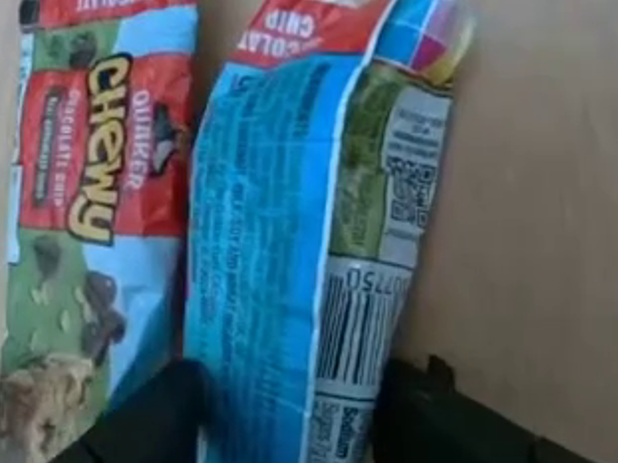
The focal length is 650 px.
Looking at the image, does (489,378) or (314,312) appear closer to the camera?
(314,312)

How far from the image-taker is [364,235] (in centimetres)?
8.4

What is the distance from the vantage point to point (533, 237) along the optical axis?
0.11 meters

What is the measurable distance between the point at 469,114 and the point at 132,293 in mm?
61

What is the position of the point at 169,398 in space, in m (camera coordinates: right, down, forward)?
(-0.019, 0.023, 0.085)

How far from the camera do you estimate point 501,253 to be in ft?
0.35

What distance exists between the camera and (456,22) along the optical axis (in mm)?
96

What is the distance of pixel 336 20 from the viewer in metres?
0.09

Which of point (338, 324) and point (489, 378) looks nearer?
point (338, 324)

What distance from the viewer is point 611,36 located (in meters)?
0.10

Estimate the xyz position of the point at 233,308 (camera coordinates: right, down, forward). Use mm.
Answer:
(-11, 11, 91)

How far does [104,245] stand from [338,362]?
47 mm

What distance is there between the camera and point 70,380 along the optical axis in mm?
111

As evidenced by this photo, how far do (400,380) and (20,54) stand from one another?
0.10 metres

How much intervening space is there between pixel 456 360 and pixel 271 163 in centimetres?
4.7

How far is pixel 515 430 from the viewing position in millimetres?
81

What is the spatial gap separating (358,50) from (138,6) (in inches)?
1.69

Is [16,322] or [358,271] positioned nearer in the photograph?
[358,271]

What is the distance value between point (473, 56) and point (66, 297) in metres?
0.08

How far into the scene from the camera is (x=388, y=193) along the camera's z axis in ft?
0.28

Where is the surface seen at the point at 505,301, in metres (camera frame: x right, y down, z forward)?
(0.031, 0.011, 0.107)
